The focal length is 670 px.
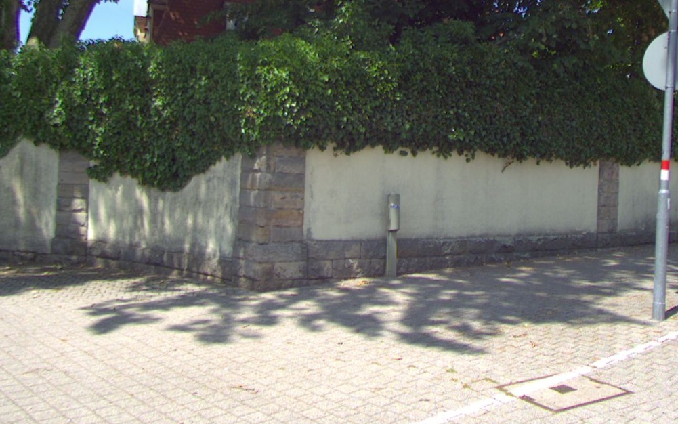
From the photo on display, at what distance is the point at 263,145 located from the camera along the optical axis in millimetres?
8162

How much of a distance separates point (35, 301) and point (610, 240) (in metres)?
9.04

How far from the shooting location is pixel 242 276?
334 inches

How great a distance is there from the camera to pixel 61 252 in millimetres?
10670

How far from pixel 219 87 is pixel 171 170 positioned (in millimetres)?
1779

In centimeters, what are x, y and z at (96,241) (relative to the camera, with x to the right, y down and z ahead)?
(-378, 44, 1053)

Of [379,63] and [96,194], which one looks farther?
[96,194]

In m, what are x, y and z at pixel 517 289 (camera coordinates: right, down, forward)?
(2.13, 0.89, 8.08)

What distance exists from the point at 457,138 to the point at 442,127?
36 centimetres

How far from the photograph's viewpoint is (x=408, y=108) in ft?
29.4

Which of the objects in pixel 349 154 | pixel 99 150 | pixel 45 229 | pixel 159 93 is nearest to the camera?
pixel 349 154

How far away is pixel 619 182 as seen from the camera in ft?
38.8

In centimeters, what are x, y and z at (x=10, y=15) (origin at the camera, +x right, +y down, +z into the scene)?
(-642, -369, 1300)

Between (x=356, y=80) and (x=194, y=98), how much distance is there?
7.22 ft

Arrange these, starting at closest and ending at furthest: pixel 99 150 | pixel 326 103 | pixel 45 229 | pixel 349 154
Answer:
pixel 326 103 → pixel 349 154 → pixel 99 150 → pixel 45 229

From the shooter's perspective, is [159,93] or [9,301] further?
[159,93]

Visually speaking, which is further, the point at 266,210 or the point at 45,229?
the point at 45,229

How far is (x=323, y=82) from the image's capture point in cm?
822

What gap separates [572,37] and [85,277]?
8103 millimetres

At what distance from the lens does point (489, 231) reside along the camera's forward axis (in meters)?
10.2

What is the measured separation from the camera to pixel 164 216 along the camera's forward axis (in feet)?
32.4

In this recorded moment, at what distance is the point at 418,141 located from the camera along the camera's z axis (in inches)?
368

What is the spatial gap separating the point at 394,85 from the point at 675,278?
14.5ft
